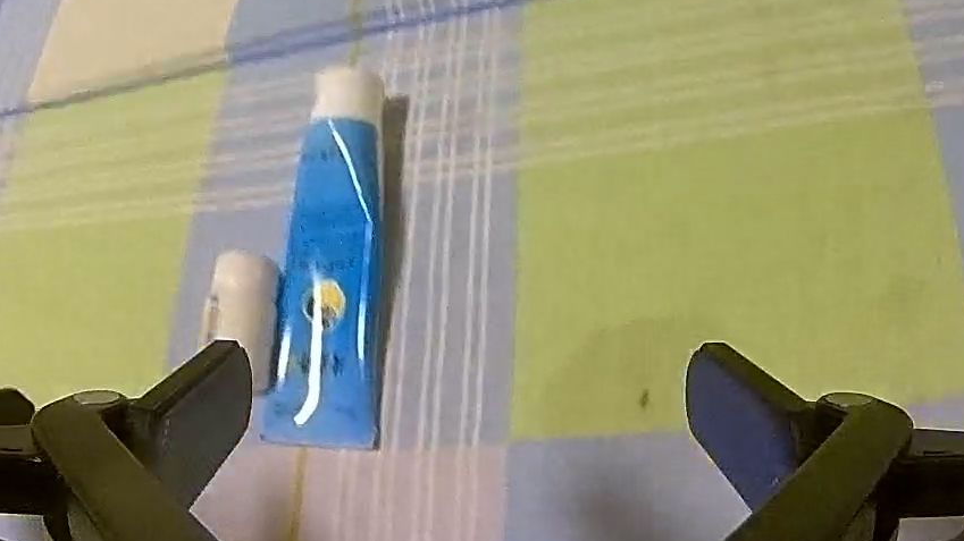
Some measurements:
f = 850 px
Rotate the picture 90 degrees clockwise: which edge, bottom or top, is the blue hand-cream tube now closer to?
top
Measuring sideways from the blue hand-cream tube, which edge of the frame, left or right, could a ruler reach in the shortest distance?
left
